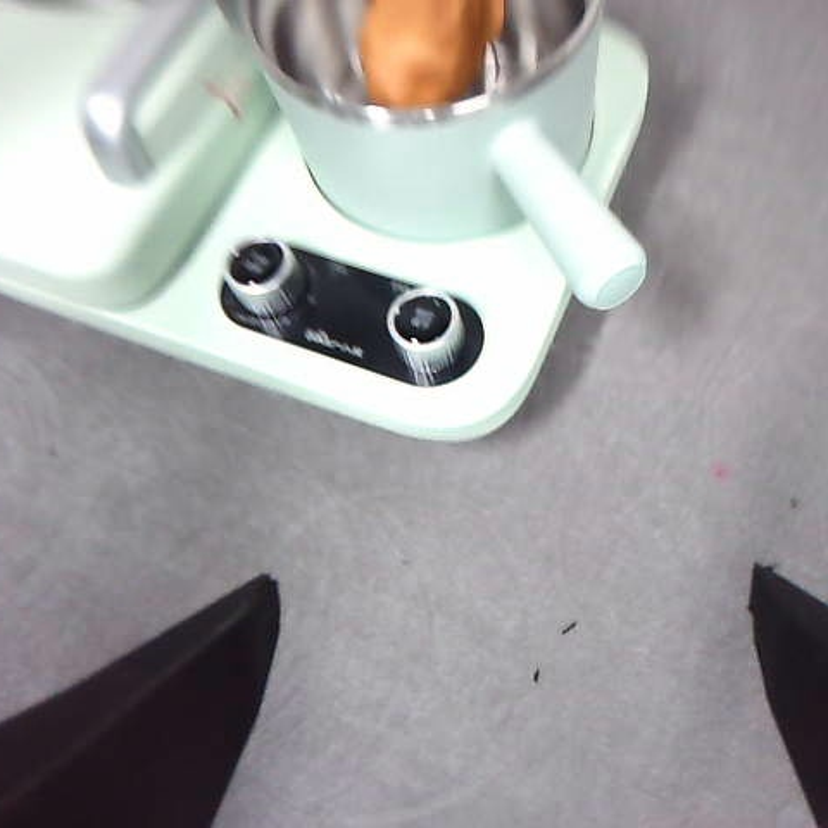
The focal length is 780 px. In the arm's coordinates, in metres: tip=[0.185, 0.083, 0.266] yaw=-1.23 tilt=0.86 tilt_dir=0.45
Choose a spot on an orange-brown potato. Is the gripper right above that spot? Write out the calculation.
Orange-brown potato: pixel (421, 47)
Where the gripper would land: (576, 741)
Offset right in the image ~ -0.055 m
Offset up in the image ~ 0.261 m
Image right, in the arm's axes = (cos(yaw), sin(yaw)) = (cos(-1.23), sin(-1.23)) = (0.334, -0.942)
Image up, in the arm's axes = (-sin(yaw), cos(yaw)) = (0.942, 0.334)
Move = offset right * image right + offset up * image up = -0.055 * (0.334, -0.942) + 0.261 * (0.942, 0.334) = (0.227, 0.139) m
Target = tip + move = (0.185, 0.083) + (0.227, 0.139) = (0.412, 0.222) m
Length of the move = sqrt(0.227**2 + 0.139**2) = 0.266 m
Lined up (within 0.02 m)? 0.266 >= 0.02, so no
